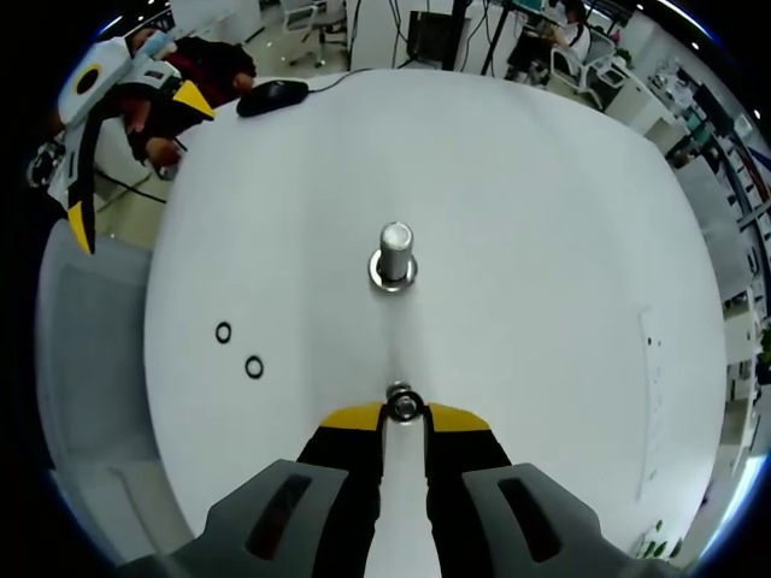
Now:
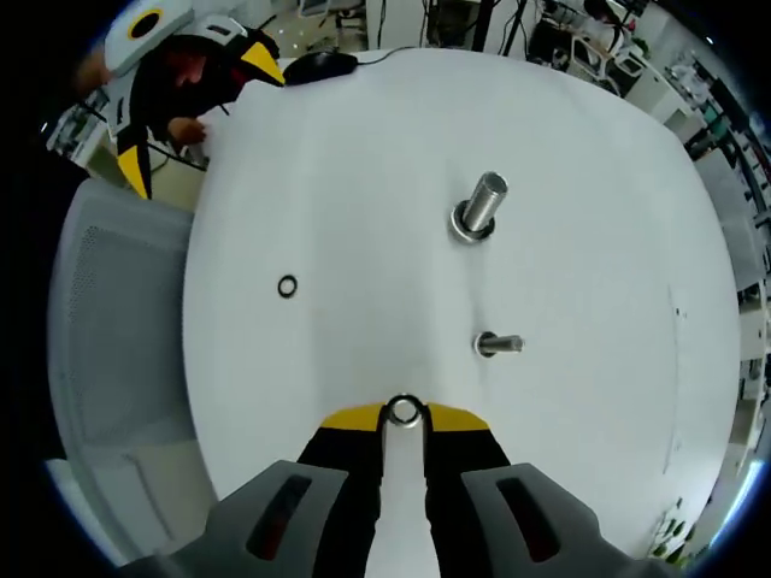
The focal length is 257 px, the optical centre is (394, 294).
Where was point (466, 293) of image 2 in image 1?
[387, 344]
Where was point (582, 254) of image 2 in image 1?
[528, 294]
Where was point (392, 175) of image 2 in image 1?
[321, 219]
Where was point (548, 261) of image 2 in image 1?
[484, 306]
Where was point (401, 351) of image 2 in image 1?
[322, 399]
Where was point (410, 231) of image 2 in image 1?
[333, 280]
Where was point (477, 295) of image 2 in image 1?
[398, 346]
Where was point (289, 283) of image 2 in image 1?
[226, 330]
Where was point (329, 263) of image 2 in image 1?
[258, 311]
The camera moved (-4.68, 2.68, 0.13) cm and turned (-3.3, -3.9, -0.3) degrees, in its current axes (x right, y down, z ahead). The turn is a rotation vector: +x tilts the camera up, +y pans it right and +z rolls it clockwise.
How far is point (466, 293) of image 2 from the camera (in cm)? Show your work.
Match in image 1: (387, 344)
Lens distortion: small
With the camera's turn undone = (387, 344) rotated by (3.3, 3.9, 0.3) degrees = (404, 329)
Shift in x = 404 - 466 = -62 px
Pixels from centre = 404 - 394 = 10 px
Depth = (focal length · move right - pixels from centre · move ahead) / shift = (257 · (-4.68) - 10 · 0.13) / (-62) = (-1202.76 - 1.3) / (-62) = -1204.06 / (-62) = 19.4 cm
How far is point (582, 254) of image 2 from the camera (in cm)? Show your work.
Match in image 1: (528, 294)
Lens distortion: too large to triangulate
Depth ≈ 19.2 cm
